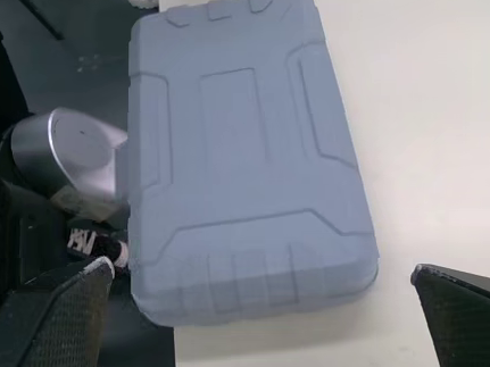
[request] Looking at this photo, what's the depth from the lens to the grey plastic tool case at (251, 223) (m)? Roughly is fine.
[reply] around 0.20 m
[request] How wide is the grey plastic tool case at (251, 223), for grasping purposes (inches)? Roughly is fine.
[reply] around 4 in
